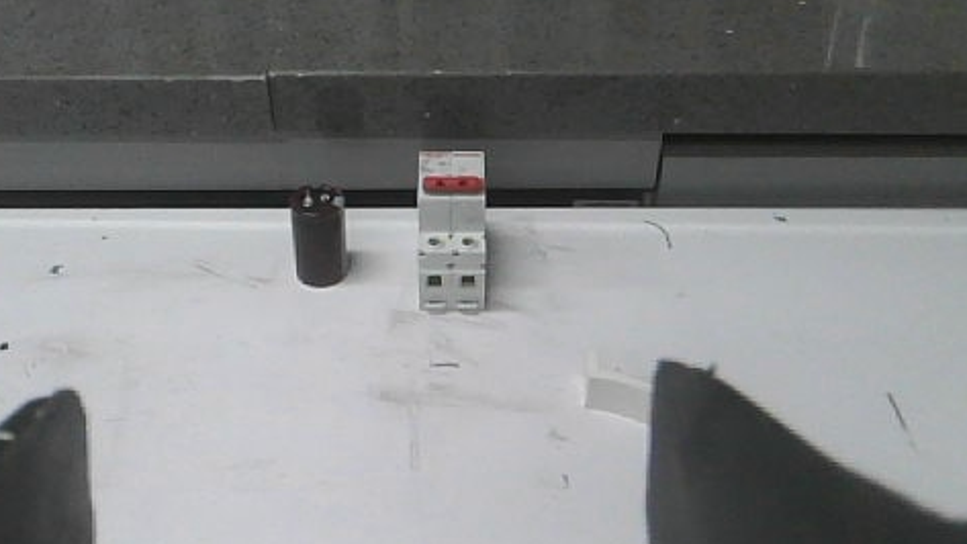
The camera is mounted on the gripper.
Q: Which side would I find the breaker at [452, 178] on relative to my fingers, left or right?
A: Right
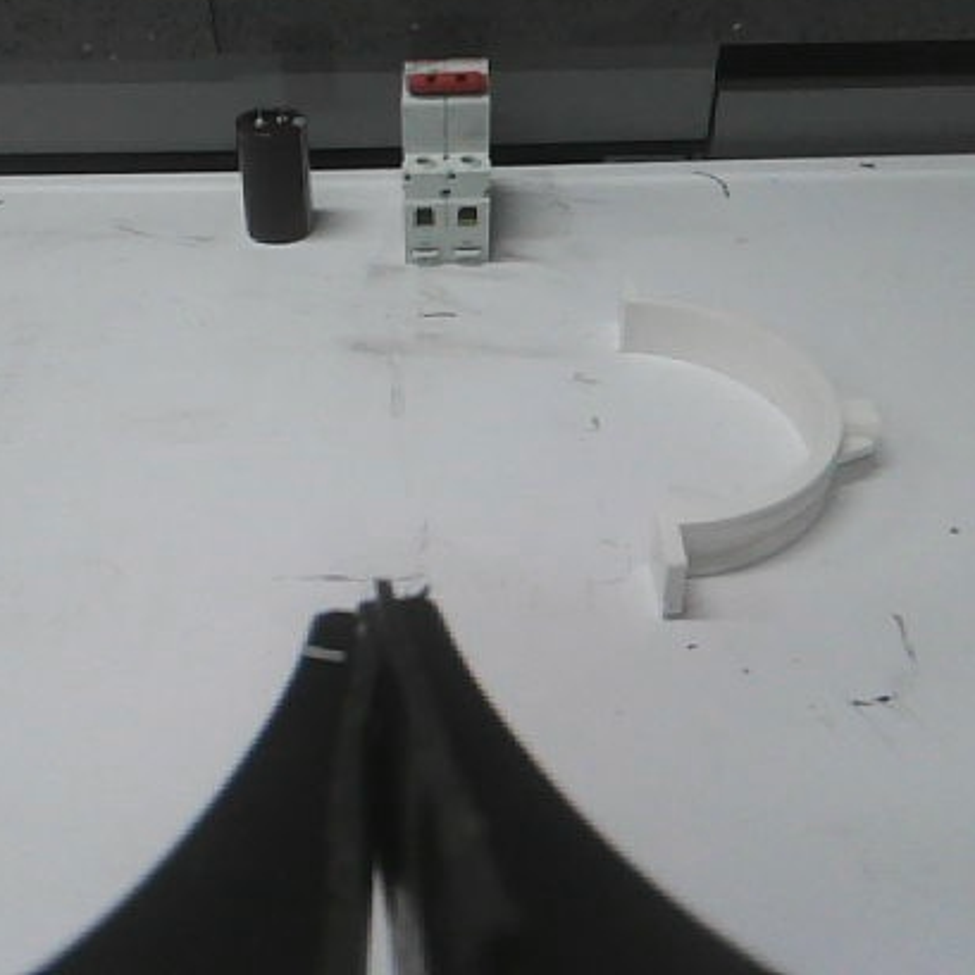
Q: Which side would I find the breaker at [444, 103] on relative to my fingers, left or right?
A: Right
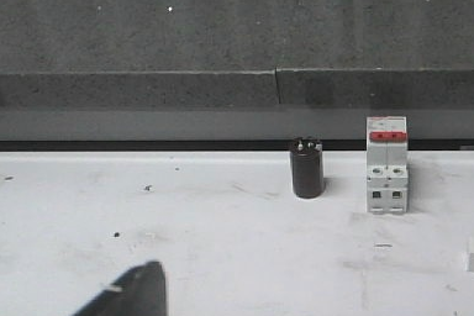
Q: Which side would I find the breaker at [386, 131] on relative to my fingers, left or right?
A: Right
